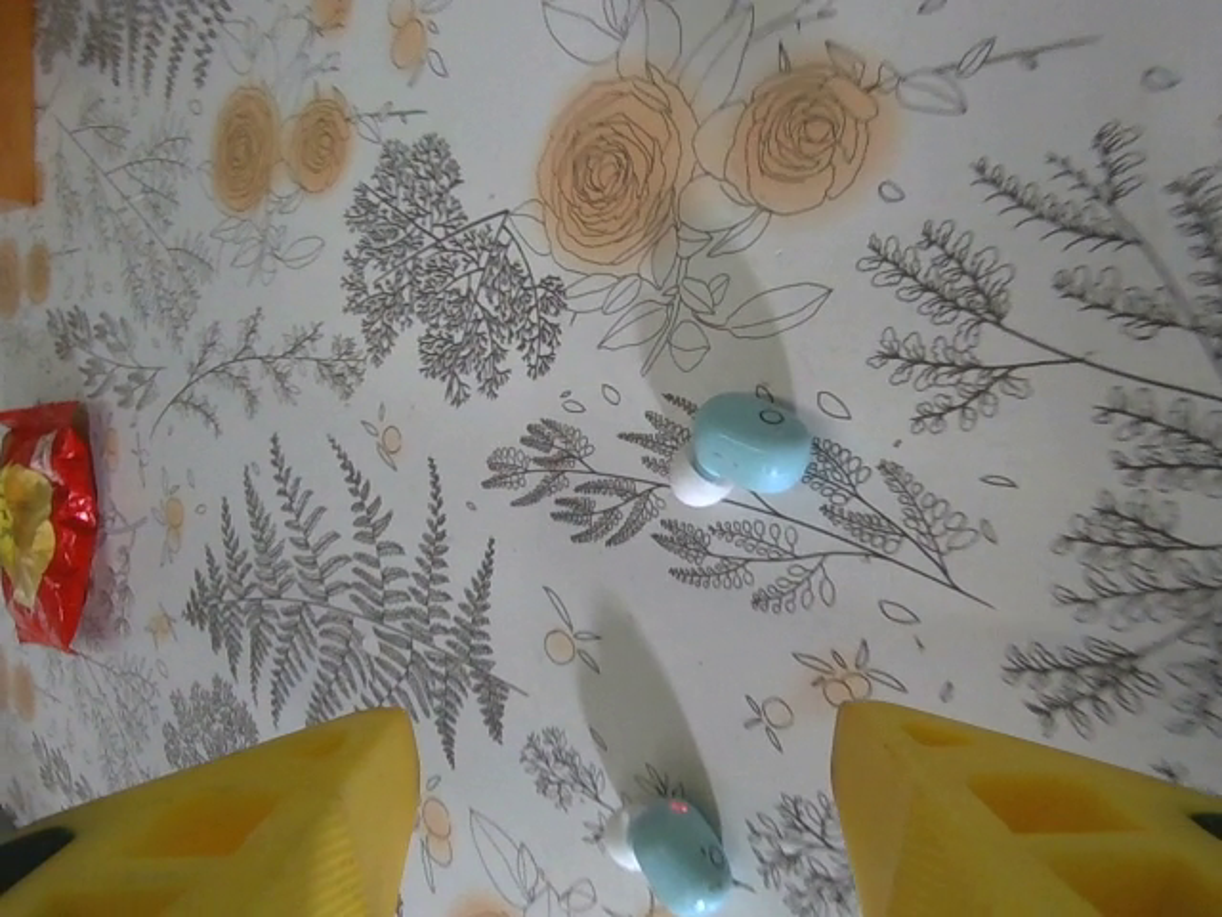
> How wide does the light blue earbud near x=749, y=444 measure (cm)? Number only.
2.1
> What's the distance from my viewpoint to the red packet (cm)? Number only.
29.7
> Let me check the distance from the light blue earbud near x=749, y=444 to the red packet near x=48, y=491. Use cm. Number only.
30.5
